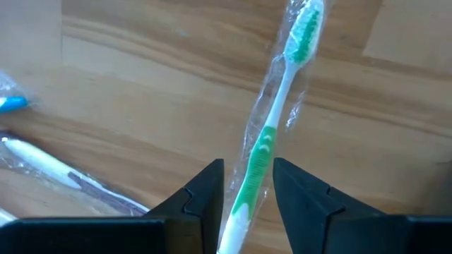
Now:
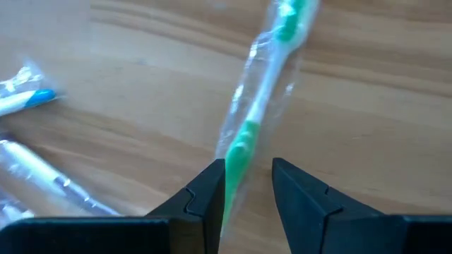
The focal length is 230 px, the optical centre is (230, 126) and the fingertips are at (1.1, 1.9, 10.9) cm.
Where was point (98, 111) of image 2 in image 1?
[74, 118]
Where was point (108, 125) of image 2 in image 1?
[85, 130]
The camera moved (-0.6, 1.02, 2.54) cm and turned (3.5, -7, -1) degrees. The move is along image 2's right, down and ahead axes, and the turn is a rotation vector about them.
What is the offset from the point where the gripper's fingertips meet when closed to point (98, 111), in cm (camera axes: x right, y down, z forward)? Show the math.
Match in image 1: (74, 118)
Lens distortion: small
Corrected for the turn = (74, 118) rotated by (-3.5, 7, 1) degrees = (112, 130)
Shift in y = 130 - 111 = 19 px
Pixels from centre = 130 - 126 = 4 px
Depth = (focal length × move down - pixels from centre × move ahead) / shift = (230 × 1.02 - 4 × 2.54) / 19 = (234.6 - 10.16) / 19 = 224.44 / 19 = 11.8 cm
Right of the camera = (x - centre x) × depth / focal length = (98 - 230) × 11.8 / 230 = -6.8 cm
Down from the camera = (y - centre y) × depth / focal length = (111 - 126) × 11.8 / 230 = -0.8 cm
Offset = (right, down, depth) - fingertips = (-6.8, -0.8, 11.8) - (1.1, 1.9, 10.9) = (-7.9, -2.7, 0.9) cm
Between the fingers? no
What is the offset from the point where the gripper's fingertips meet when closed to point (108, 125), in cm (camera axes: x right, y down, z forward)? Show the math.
Match in image 1: (85, 130)
Lens distortion: small
Corrected for the turn = (85, 130) rotated by (-3.5, 7, 1) degrees = (121, 141)
Shift in y = 141 - 125 = 16 px
Pixels from centre = 141 - 126 = 15 px
Depth = (focal length × move down - pixels from centre × move ahead) / shift = (230 × 1.02 - 15 × 2.54) / 16 = (234.6 - 38.1) / 16 = 196.5 / 16 = 12.3 cm
Right of the camera = (x - centre x) × depth / focal length = (108 - 230) × 12.3 / 230 = -6.5 cm
Down from the camera = (y - centre y) × depth / focal length = (125 - 126) × 12.3 / 230 = -0.1 cm
Offset = (right, down, depth) - fingertips = (-6.5, -0.1, 12.3) - (1.1, 1.9, 10.9) = (-7.6, -2.0, 1.4) cm
Between the fingers? no
